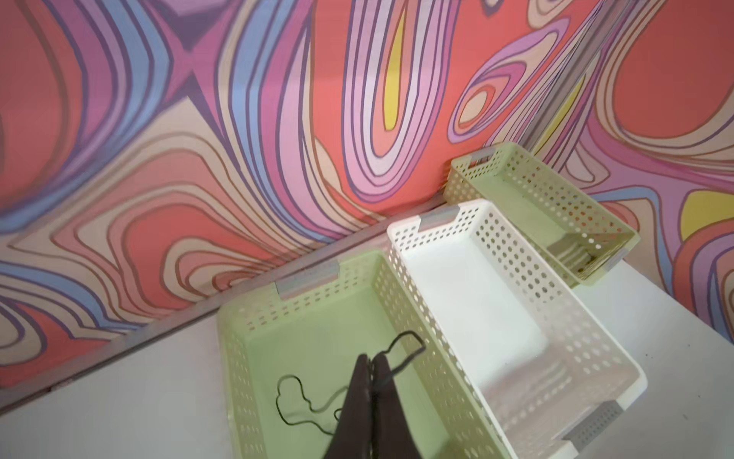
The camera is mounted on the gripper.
measured depth of pixel [91, 90] (meters): 0.192
camera range to pixel [177, 287] (meters): 0.345
further back: pixel [160, 389] or pixel [562, 188]: pixel [562, 188]
point-to-point distance pixel [562, 188]–pixel [451, 368] (meters): 0.467
range to pixel [318, 140] (meters): 0.332
camera range to pixel [474, 101] (meters): 0.459
pixel [451, 368] depth value (meters): 0.275
